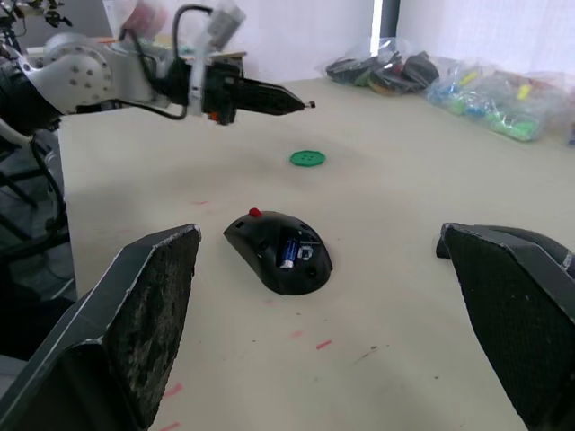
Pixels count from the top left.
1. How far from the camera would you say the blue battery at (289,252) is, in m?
approximately 0.274 m
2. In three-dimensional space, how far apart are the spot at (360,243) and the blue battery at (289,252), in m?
approximately 0.077 m
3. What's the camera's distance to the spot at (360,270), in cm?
approximately 28.5 cm
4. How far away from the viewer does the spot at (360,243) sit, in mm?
approximately 315 mm
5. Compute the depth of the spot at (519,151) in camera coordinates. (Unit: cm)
approximately 48.6 cm
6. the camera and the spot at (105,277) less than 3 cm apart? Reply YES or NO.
NO
